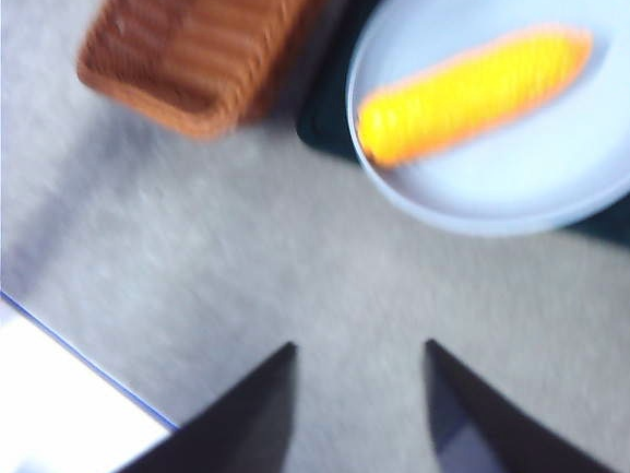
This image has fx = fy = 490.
> Splitting the photo down the middle, which half would be safe to throw away if the corn is needed, right or left?
Options: left | right
left
> If this photo were printed on thin paper and viewed from the front, which side would the corn be on, right or left?
Options: left | right
right
